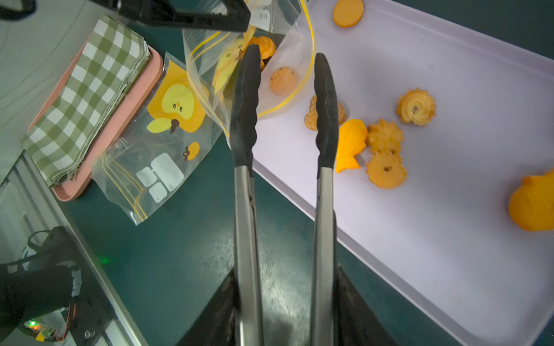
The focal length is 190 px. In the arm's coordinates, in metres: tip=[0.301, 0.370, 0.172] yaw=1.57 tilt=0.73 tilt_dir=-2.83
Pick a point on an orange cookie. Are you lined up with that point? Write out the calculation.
Orange cookie: pixel (387, 173)
Where the gripper would land if lowered vertically: (285, 279)
Error right in the picture ≈ 0.083 m
Error up in the picture ≈ 0.073 m
Picture right, in the arm's axes = (cos(yaw), sin(yaw)) = (cos(1.57), sin(1.57)) = (0.001, 1.000)
Picture up, in the arm's axes = (-sin(yaw), cos(yaw)) = (-1.000, 0.001)
Move = error right × picture right + error up × picture up = 0.083 × (0.001, 1.000) + 0.073 × (-1.000, 0.001) = (-0.073, 0.083) m
New position = tip + move = (0.301, 0.370) + (-0.073, 0.083) = (0.228, 0.453) m
Distance to move = √((-0.073)² + 0.083²) = 0.111 m
Lined up (within 0.02 m)? 0.111 ≥ 0.02, so no
